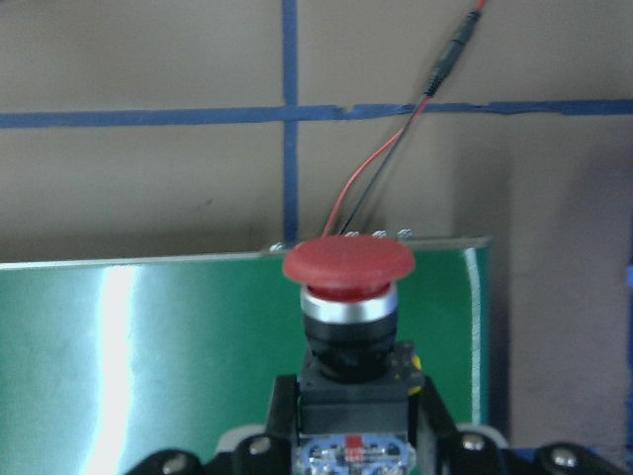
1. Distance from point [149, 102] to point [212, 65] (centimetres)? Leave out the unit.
4.8
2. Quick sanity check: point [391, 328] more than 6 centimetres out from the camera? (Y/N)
Y.
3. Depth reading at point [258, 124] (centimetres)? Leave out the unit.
30.7
